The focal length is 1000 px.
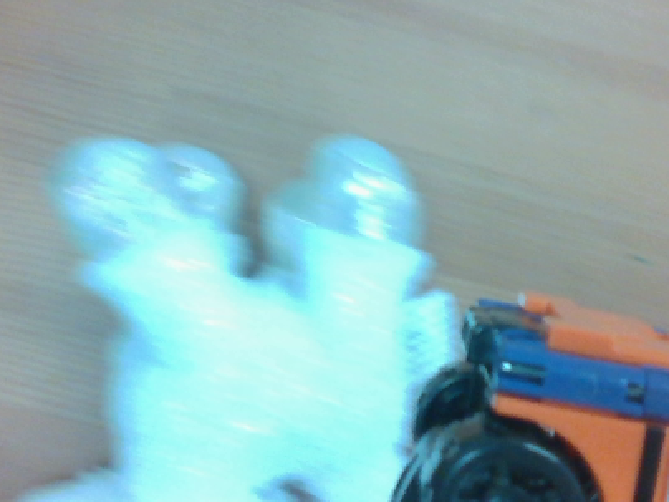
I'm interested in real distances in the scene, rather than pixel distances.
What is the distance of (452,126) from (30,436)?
0.646 feet

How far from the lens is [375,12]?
0.40m

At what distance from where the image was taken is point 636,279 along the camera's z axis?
0.40 m

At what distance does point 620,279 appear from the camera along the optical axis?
39.8 cm

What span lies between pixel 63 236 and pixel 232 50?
3.79 inches

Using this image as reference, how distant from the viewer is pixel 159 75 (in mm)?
386

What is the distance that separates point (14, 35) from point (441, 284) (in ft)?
0.63

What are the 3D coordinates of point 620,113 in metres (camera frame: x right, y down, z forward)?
(0.116, -0.056, 0.405)

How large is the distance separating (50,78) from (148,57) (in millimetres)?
38

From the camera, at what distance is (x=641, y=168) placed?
1.315ft

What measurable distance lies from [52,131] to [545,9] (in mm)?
203

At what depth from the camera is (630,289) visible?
398mm

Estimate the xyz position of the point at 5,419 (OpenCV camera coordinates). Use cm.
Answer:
(-12.0, 6.1, 37.3)

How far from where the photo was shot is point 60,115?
38.2cm

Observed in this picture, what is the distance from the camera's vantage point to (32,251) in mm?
377

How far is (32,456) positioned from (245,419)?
0.09m

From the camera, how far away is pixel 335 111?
39.1cm

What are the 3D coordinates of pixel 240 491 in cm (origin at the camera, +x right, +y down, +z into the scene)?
(-3.2, 8.2, 35.2)
